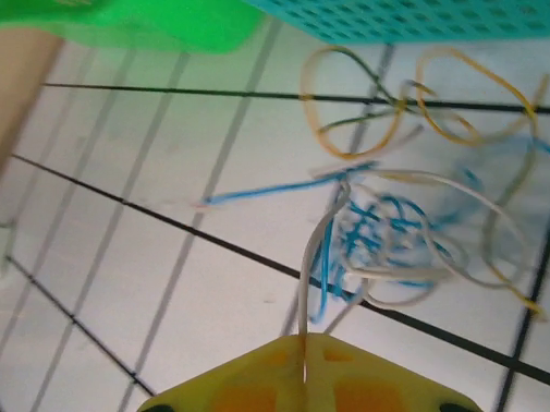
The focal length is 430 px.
distance from camera to the spot at [314, 79] (inches)?
The camera is 10.2 in from the spot at [314, 79].
Let me know the depth of the spot at [444, 304]. Measure in inches.
The camera is 6.8 in from the spot at [444, 304].
which is deeper the spot at [74, 322] or the spot at [489, 292]
My answer is the spot at [74, 322].
Which has the larger depth value, the spot at [49, 101] or the spot at [501, 220]?
The spot at [49, 101] is more distant.
The spot at [438, 17] is how far from the camera (inches)?
Close to 7.0 in.
